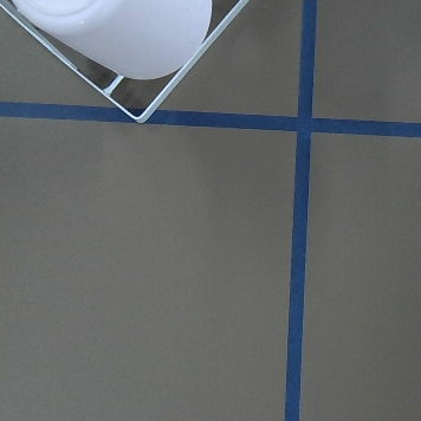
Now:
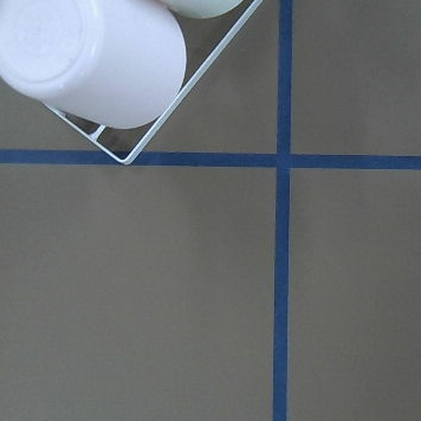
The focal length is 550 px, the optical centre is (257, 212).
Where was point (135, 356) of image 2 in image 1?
[144, 322]
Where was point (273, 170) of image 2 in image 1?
[294, 134]
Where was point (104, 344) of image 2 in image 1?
[113, 309]
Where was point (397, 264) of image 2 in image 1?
[418, 236]
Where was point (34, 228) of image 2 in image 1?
[43, 186]
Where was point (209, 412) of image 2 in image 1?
[219, 381]
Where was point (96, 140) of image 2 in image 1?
[110, 94]
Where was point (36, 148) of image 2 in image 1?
[46, 102]
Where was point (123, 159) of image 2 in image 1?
[137, 116]
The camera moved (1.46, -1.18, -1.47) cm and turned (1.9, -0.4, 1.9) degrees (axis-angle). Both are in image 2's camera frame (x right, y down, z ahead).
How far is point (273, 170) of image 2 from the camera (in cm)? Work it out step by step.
Match in image 1: (294, 134)
Lens distortion: small
Corrected for the turn = (294, 134) rotated by (-1.9, 0.4, -1.9) degrees = (295, 151)
Disparity in x = 295 − 273 = 22 px
Pixels from centre = 295 − 257 = 38 px
Depth = (focal length × move right − pixels from centre × move ahead) ÷ disparity = (550 × 1.46 − 38 × (-1.47)) ÷ 22 = (803 − (-55.86)) ÷ 22 = 858.86 ÷ 22 = 39.0 cm
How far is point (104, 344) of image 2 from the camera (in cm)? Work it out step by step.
Match in image 1: (113, 309)
Lens distortion: small
Corrected for the turn = (113, 309) rotated by (-1.9, 0.4, -1.9) degrees = (120, 332)
Disparity in x = 120 − 104 = 16 px
Pixels from centre = 120 − 257 = -137 px
Depth = (focal length × move right − pixels from centre × move ahead) ÷ disparity = (550 × 1.46 − (-137) × (-1.47)) ÷ 16 = (803 − 201.39) ÷ 16 = 601.61 ÷ 16 = 37.6 cm
